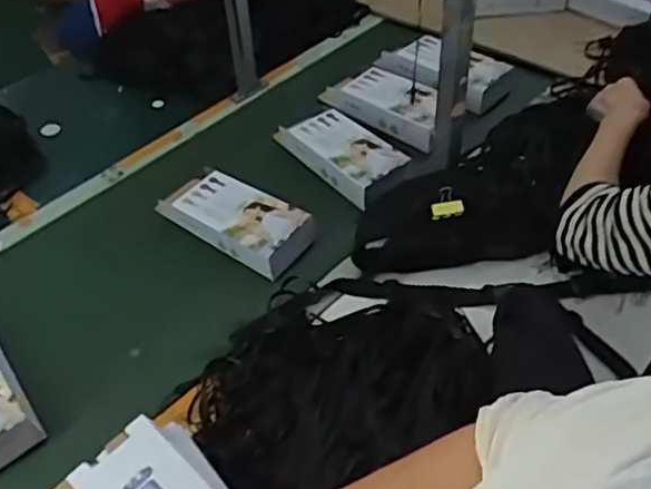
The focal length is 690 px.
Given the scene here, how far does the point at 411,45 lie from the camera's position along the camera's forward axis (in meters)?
1.156

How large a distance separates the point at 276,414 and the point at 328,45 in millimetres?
731

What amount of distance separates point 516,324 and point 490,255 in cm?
11.6

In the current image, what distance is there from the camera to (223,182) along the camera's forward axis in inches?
38.54

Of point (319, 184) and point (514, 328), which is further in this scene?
point (319, 184)

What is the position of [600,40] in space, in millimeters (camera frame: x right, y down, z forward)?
(493, -365, 1247)

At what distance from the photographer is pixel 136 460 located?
26.08 inches

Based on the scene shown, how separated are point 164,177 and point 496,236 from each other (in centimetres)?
49.8

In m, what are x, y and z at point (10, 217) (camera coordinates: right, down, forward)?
(-0.470, -0.040, 1.011)

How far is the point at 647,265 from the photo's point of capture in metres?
0.802

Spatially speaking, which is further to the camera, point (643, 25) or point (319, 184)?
point (643, 25)

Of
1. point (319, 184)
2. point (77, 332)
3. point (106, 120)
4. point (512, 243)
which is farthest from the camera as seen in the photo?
point (106, 120)

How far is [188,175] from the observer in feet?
3.410

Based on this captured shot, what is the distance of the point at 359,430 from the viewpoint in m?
0.695

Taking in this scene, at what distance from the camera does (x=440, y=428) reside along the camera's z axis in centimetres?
71.3

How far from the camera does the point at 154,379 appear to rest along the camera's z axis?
0.842 metres

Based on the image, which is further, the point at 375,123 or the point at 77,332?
the point at 375,123

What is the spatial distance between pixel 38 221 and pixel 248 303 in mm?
350

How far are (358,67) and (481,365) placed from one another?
585 mm

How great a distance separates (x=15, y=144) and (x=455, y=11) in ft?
2.358

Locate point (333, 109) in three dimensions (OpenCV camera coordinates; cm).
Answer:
(1.2, -21.4, 109.5)

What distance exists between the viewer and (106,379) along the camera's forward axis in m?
0.853

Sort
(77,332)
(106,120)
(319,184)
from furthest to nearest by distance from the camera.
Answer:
(106,120) → (319,184) → (77,332)
